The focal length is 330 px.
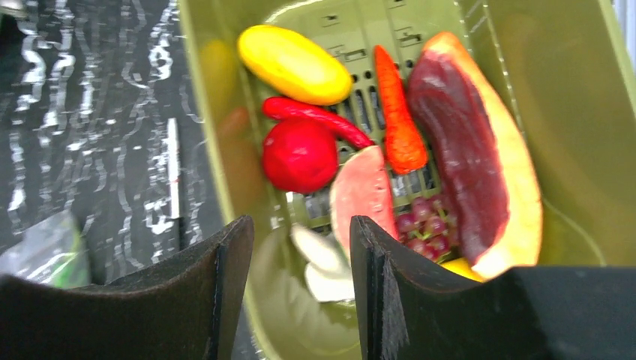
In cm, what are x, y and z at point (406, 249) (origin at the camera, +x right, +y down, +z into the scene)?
(2.6, 2.0, 9.7)

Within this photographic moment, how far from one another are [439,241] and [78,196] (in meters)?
0.427

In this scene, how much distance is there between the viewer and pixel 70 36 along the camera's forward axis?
41.1cm

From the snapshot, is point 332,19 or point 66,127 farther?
point 66,127

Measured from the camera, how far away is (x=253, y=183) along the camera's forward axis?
280mm

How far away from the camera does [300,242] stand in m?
0.321

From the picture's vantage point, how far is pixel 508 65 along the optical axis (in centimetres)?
31.1

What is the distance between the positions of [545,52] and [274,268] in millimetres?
286

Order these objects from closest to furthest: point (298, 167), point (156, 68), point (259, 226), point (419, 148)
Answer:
point (259, 226) → point (298, 167) → point (419, 148) → point (156, 68)

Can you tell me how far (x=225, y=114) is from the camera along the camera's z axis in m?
0.252

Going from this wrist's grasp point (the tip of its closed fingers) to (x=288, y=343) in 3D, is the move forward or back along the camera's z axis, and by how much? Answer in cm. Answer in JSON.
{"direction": "forward", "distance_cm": 8.5}

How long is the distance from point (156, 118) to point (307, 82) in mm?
207

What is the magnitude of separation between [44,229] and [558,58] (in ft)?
1.875

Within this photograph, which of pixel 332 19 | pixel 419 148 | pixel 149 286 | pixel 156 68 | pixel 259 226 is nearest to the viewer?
pixel 149 286

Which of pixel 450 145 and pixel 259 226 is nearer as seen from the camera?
pixel 259 226

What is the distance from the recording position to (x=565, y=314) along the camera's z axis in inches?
1.23

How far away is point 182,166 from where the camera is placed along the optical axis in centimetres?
39.3

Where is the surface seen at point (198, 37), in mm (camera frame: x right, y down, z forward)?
(-87, -105, 234)

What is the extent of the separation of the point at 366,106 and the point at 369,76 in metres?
0.037

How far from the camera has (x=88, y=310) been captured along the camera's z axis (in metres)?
0.044

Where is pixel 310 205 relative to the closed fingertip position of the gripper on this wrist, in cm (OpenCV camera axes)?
(-0.1, 0.7, 20.4)

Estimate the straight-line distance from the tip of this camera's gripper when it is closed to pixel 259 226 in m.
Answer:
0.124

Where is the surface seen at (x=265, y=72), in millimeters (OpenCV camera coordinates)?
(-52, -109, 319)

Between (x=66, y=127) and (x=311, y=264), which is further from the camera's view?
(x=66, y=127)

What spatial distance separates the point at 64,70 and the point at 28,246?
227 mm

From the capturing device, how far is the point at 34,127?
409 millimetres

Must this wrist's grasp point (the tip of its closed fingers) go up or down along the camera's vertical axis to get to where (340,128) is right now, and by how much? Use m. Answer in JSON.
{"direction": "up", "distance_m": 0.073}
